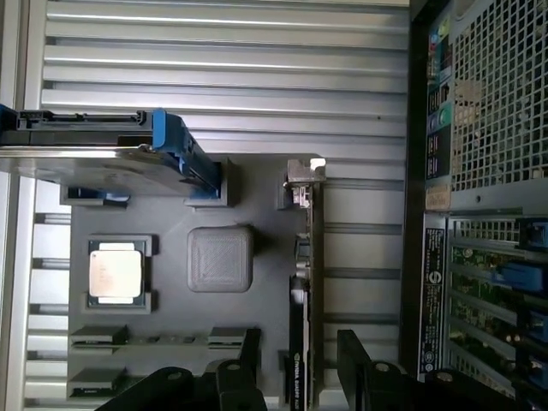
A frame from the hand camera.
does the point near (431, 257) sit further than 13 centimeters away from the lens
yes
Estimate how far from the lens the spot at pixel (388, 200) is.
29.9 centimeters
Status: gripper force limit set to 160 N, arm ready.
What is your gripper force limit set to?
160 N
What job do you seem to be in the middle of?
It looks like I'm handling computer parts, perhaps to assemble or take apart the computer beside the fixture.
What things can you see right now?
I see a processor chip, a grey fixture, a card with a metal bracket, a part with a blue end, an open computer case and my black gripper fingers.
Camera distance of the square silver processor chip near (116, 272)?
27.3 centimeters
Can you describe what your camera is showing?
A grey fixture on a ridged metal surface holds a square processor chip and other computer parts, with an open computer case on the right and black gripper fingers at the bottom.
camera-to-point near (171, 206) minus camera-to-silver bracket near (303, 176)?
12.0 centimeters
